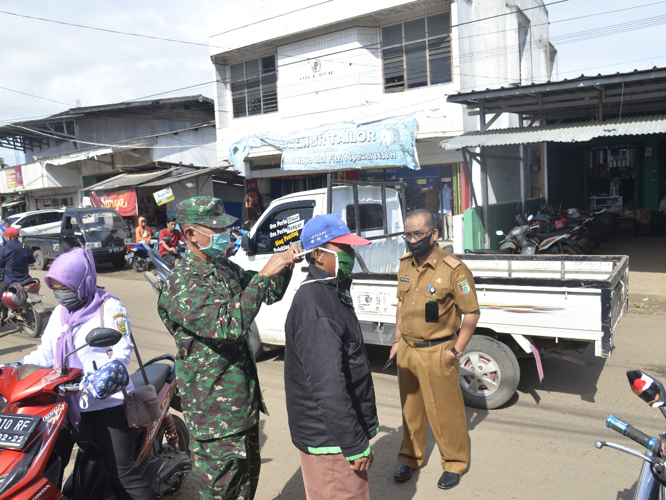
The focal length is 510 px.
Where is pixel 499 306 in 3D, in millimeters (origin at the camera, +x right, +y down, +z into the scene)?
(1498, 511, 4534)

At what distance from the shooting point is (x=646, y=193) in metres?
14.8

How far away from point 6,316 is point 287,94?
34.6 feet

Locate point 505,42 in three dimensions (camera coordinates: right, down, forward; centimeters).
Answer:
(516, -619, 1502)

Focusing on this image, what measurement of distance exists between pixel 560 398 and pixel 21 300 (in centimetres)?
790

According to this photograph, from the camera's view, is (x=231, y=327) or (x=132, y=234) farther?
(x=132, y=234)

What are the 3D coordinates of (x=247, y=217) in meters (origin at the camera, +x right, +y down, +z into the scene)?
(-3.19, -1.23, 19.12)

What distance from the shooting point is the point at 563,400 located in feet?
15.5

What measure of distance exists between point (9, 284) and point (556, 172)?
15448 mm

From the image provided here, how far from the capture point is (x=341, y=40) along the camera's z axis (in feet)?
49.1

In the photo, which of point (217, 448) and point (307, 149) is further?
point (307, 149)

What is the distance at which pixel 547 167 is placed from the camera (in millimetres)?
16154

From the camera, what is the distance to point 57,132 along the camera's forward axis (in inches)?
1037

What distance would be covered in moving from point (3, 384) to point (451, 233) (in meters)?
13.4

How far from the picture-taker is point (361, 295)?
17.3ft

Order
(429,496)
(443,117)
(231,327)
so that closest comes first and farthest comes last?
(231,327) → (429,496) → (443,117)

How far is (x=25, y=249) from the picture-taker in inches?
333

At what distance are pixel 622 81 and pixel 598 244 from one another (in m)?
5.49

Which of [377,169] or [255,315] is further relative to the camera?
[377,169]

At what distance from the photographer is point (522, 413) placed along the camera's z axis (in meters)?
4.51

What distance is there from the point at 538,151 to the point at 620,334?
10322 mm

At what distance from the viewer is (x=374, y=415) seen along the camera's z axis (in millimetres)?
2437

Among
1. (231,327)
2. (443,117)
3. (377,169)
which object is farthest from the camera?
(377,169)
